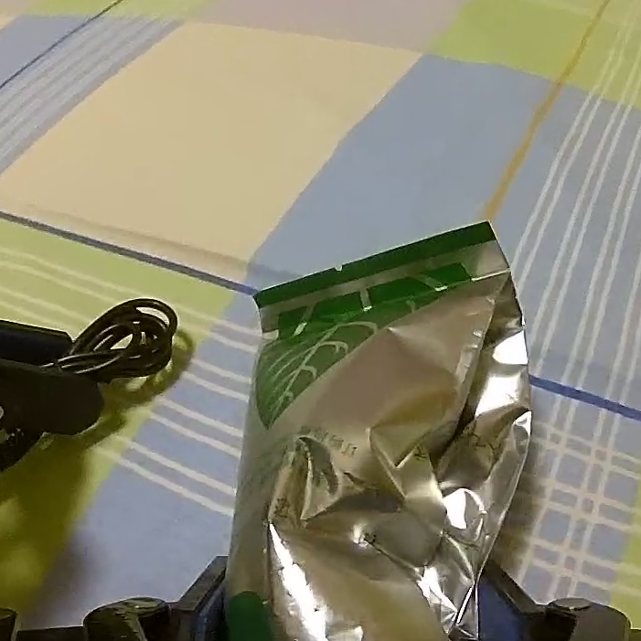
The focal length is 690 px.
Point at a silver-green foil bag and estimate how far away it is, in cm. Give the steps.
Location: (389, 399)
Edges: (238, 483), (511, 500)
Size in the image = √((511 - 238)² + (500 - 483)²) = 274 px
Actual size ≈ 5.3 cm
Depth = focal length × actual size / size in the image = 690 × 5.3 / 274 = 13.3 cm
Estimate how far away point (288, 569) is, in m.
0.113
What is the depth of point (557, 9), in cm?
34.4
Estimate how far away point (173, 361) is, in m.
0.217
